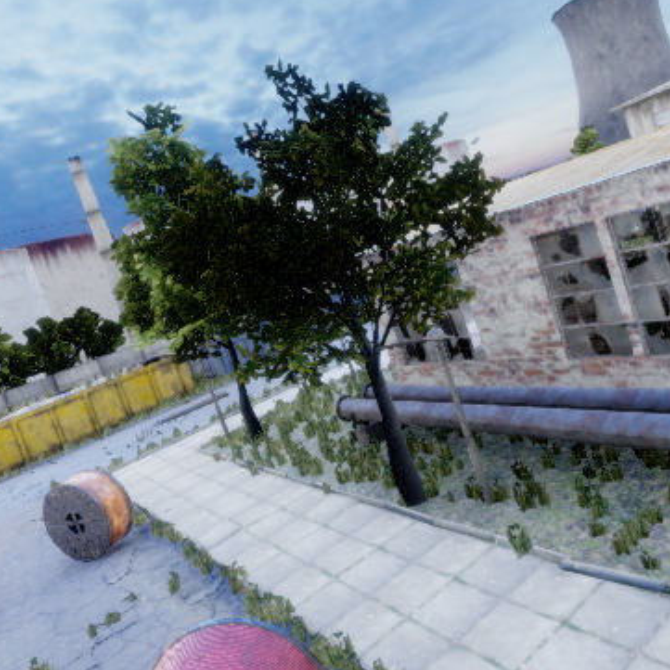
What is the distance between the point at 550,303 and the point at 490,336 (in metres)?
2.29

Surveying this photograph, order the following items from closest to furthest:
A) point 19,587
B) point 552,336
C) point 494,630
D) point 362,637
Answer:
1. point 494,630
2. point 362,637
3. point 552,336
4. point 19,587

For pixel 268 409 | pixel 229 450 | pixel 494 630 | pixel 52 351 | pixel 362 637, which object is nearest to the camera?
pixel 494 630

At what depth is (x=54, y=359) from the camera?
1736 inches

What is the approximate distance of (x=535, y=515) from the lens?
1036 cm

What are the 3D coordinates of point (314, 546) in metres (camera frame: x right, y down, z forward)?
(-0.39, 4.16, 12.04)

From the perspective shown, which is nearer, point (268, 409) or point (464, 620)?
point (464, 620)

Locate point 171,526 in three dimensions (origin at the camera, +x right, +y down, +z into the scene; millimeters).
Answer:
(-3861, 4507, 14507)

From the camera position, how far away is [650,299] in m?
13.4

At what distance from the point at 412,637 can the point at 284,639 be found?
9.20 ft

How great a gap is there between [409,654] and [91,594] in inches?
329

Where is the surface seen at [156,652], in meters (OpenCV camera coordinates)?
(-2.96, 5.27, 10.33)

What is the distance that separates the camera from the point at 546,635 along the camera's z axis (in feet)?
24.9

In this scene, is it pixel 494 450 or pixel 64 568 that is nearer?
pixel 494 450

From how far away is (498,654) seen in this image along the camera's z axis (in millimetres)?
7590

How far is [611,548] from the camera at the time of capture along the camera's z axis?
346 inches

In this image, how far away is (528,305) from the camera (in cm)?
1461

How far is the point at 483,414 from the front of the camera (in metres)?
12.4

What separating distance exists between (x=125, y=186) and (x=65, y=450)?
59.2 feet

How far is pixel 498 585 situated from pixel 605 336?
10.0 m

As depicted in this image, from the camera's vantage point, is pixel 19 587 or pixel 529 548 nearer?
pixel 529 548

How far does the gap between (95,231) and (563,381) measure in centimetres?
6542

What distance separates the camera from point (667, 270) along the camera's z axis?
2260 cm
